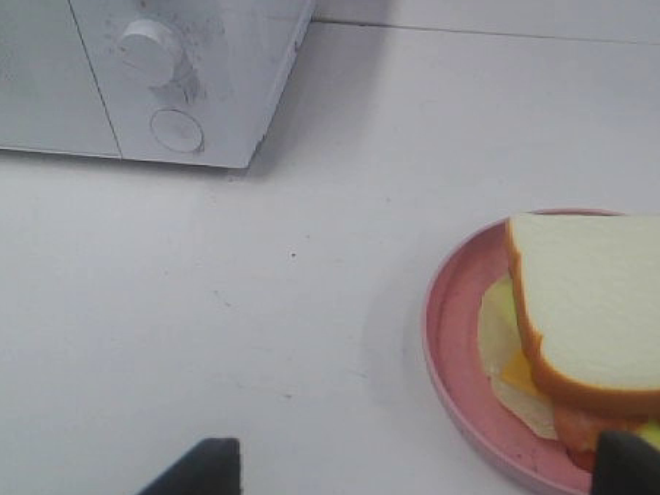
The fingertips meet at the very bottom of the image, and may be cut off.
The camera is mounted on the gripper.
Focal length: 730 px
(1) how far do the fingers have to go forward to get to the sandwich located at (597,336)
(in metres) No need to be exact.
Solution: In the gripper's forward direction, the gap from the tips to the sandwich located at (597,336) measures 0.25 m.
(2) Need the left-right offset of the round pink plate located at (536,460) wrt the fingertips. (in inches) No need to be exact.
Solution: Compared with the fingertips, the round pink plate located at (536,460) sits off to the side by 3 in right.
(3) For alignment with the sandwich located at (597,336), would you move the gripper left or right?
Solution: To bring the tool in line with the sandwich located at (597,336), nudge it right.
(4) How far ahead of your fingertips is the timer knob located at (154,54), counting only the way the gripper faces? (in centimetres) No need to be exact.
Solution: Only counting the approach direction, the timer knob located at (154,54) is forward of the fingertip plane by 36 cm.
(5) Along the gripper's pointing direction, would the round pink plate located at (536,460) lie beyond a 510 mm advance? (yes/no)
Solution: no
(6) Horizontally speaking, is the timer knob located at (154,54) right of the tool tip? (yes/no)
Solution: no
